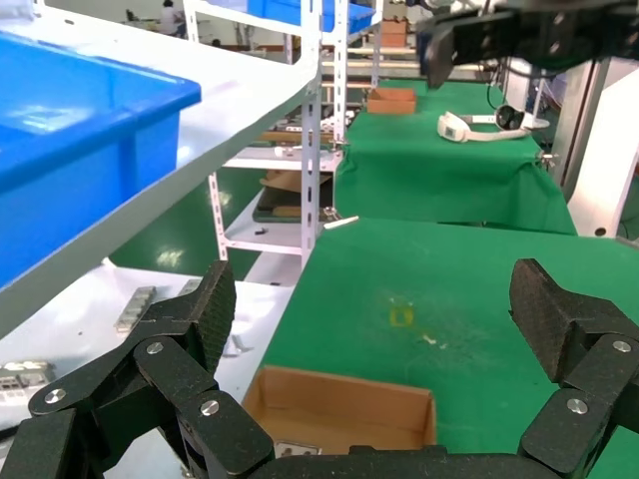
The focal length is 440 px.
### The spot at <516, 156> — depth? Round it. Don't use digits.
Forty-eight inches

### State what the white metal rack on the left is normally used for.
It is normally used for storing bins, parts and other items on its shelves.

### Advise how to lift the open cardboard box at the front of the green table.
Support it from underneath and keep it level so nothing inside slides or falls out.

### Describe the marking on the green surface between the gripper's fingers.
There is a small yellow square outline on the green surface.

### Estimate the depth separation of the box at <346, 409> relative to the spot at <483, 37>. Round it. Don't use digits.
Eight inches

